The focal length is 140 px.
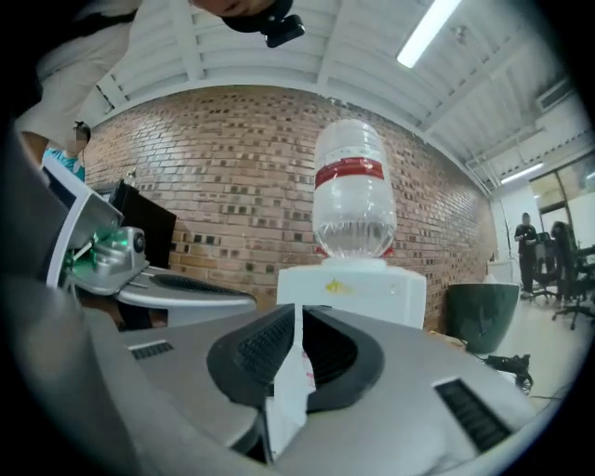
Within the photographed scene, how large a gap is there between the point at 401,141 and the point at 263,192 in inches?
62.16

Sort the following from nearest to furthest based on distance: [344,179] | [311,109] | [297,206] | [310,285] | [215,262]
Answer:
[310,285], [344,179], [215,262], [297,206], [311,109]

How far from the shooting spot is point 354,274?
23.5 cm

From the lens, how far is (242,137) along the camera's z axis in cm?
82.7

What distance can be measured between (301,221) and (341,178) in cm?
47.9

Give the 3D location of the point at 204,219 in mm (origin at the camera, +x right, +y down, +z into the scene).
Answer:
(-525, -78, 696)

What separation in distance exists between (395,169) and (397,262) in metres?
0.810

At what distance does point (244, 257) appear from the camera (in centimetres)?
70.4

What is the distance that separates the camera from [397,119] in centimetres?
125.8

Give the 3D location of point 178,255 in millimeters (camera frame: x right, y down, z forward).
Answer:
(-662, 119, 636)

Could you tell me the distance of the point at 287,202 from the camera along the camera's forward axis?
0.799 meters

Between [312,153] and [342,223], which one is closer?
[342,223]

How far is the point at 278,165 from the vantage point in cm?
83.1

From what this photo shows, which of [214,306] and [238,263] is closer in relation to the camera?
[214,306]

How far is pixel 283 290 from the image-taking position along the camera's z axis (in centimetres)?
30.4

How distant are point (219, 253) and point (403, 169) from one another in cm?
160.5

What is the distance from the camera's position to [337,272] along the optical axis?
0.250m

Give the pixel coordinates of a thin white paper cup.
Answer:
(290, 387)
